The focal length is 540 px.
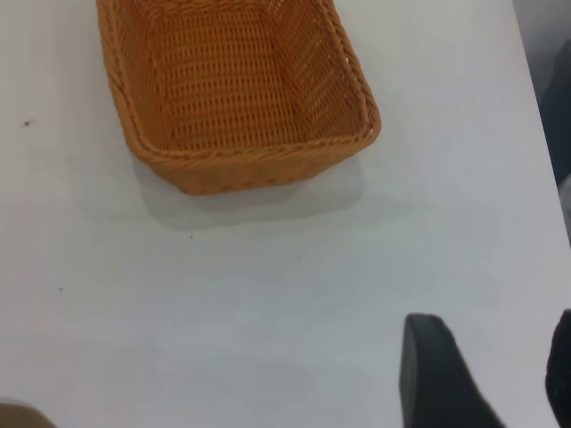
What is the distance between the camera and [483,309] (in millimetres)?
457

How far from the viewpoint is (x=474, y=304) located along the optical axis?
459 mm

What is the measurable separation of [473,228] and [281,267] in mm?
182

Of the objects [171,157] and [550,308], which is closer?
[171,157]

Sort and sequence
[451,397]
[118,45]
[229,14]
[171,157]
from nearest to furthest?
[451,397] < [171,157] < [118,45] < [229,14]

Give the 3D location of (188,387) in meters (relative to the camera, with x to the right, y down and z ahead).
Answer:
(-0.067, 0.123, 0.397)

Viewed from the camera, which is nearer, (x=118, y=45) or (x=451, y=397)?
(x=451, y=397)

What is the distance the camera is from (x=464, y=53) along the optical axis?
60.9 centimetres

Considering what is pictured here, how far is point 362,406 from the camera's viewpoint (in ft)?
1.332

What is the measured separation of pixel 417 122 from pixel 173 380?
0.342 meters

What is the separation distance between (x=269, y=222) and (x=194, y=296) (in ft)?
0.304

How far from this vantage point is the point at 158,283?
43.2 cm

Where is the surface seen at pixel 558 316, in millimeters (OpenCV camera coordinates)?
(234, 84, 464)

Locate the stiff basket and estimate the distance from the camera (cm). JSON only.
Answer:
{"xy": [235, 89], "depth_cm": 52.6}

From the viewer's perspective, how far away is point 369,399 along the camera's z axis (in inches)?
16.11

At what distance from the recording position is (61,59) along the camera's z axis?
0.528 metres

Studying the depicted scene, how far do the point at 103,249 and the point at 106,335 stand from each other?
0.072 meters

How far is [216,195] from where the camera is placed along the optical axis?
47.9 centimetres
